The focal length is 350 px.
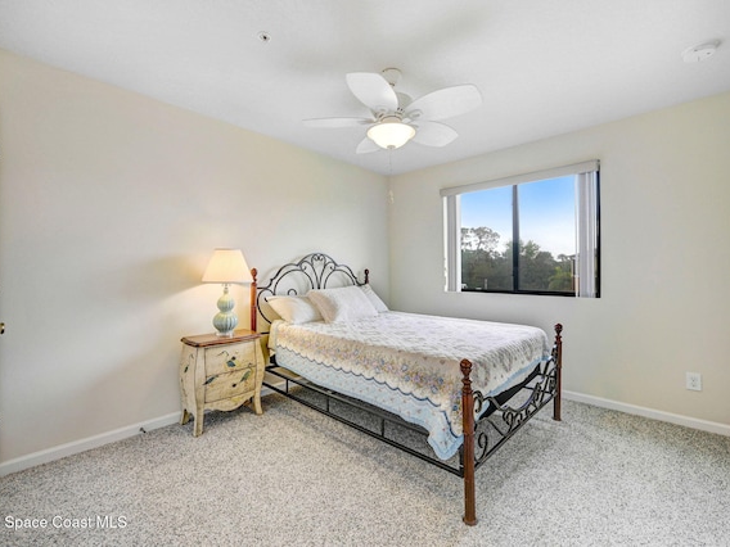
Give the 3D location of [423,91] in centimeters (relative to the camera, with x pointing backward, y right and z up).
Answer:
(-252, 42, 130)

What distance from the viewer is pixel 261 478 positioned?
81.9 inches

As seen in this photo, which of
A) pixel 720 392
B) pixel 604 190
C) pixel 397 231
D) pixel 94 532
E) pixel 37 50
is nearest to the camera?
pixel 94 532

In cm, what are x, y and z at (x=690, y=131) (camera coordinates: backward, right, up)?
(-269, 249, 108)

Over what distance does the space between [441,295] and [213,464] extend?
2.90 m

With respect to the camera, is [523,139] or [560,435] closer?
[560,435]

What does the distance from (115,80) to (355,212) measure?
8.42 ft

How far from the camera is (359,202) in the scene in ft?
14.4

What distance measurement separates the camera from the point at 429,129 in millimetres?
2342

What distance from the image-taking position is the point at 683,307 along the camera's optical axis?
275 centimetres

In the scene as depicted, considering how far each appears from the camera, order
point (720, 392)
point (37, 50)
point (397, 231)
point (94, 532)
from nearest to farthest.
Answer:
point (94, 532) → point (37, 50) → point (720, 392) → point (397, 231)

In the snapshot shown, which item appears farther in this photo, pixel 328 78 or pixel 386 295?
pixel 386 295

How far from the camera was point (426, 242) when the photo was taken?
4.40m

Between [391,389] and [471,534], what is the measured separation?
81 cm

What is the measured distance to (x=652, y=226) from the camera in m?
2.86

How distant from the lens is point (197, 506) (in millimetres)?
1835

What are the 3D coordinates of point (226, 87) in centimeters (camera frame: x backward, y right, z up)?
(-252, -100, 134)

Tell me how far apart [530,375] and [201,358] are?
8.07 ft

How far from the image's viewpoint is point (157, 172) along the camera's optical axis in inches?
107

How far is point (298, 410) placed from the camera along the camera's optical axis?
121 inches

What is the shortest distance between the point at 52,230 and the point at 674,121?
456 cm

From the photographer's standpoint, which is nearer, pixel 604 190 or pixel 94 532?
pixel 94 532

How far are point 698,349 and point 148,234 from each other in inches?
169
